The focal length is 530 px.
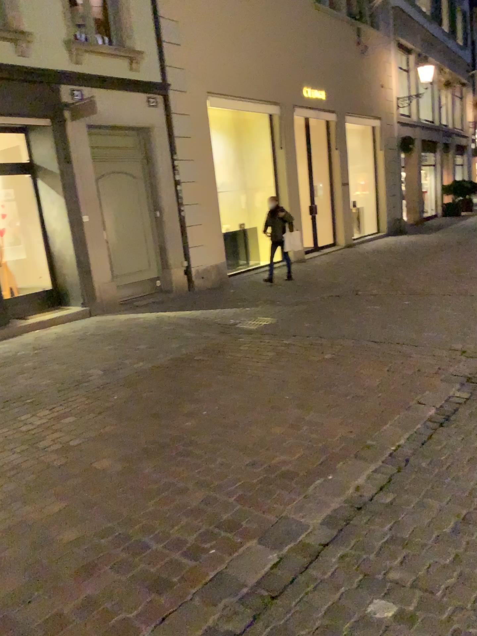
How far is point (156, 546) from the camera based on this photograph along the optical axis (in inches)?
86.9

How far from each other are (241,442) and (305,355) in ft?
5.53

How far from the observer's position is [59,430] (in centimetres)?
360

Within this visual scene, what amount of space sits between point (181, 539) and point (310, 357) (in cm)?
255

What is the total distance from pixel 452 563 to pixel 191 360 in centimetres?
330

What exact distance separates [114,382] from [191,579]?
2.71m

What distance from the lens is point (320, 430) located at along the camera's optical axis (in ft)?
10.5

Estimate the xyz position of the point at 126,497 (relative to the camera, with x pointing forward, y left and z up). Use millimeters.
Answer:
(2623, 552, -927)

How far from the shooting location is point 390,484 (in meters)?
2.52

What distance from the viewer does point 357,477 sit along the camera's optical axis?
2617mm

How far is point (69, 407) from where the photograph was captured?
402 cm

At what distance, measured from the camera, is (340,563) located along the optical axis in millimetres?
1994

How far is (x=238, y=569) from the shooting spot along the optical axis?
2031 mm

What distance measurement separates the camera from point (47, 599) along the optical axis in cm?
196

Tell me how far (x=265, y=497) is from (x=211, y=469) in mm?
415

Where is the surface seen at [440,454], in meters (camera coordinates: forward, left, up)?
(2.76, -1.06, -0.75)

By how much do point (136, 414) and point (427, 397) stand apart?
201 cm

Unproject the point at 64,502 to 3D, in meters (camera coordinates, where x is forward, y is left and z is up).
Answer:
(2.64, 0.87, -0.96)
